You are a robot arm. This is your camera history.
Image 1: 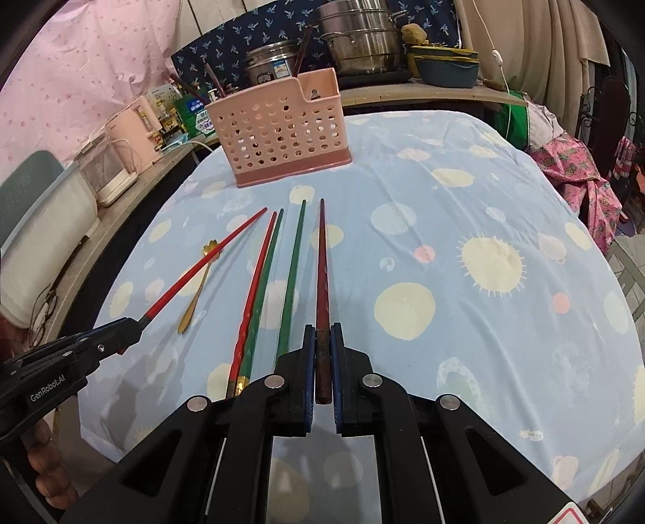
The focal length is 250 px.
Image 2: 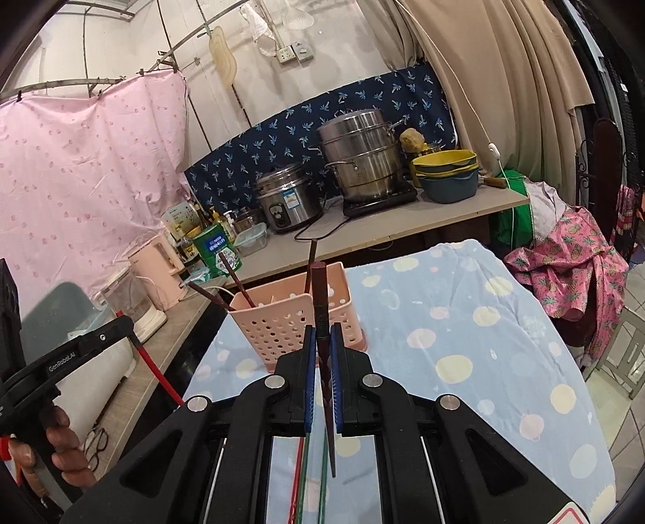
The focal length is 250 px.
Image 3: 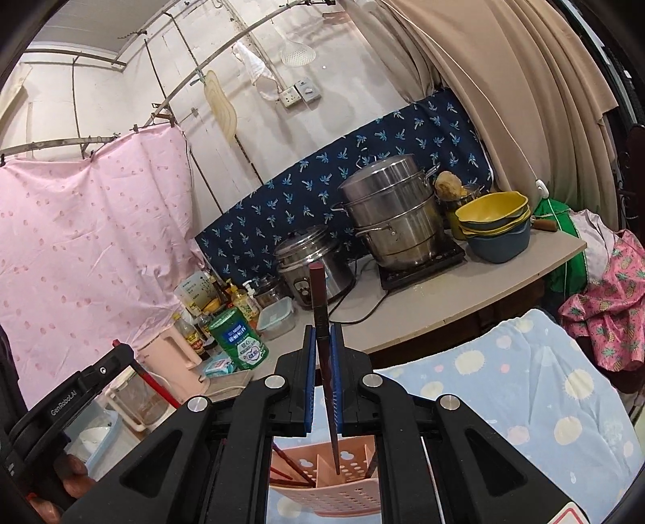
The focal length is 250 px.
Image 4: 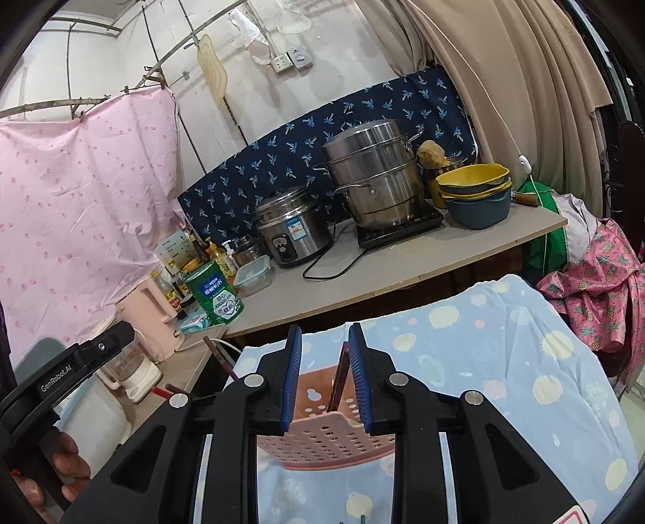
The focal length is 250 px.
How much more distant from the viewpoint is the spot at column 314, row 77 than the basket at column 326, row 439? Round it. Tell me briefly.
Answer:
It's 27 inches deeper.
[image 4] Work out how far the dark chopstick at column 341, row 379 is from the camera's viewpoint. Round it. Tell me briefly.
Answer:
8 inches or so.
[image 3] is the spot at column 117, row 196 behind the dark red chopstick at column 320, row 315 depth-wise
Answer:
Yes
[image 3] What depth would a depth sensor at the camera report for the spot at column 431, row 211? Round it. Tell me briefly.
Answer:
That's 27 inches.
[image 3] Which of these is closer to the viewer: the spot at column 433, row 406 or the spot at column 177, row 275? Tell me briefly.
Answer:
I'd say the spot at column 433, row 406.
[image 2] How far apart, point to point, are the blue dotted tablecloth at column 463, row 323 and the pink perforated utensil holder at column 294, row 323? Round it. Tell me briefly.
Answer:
It's about 11 inches.
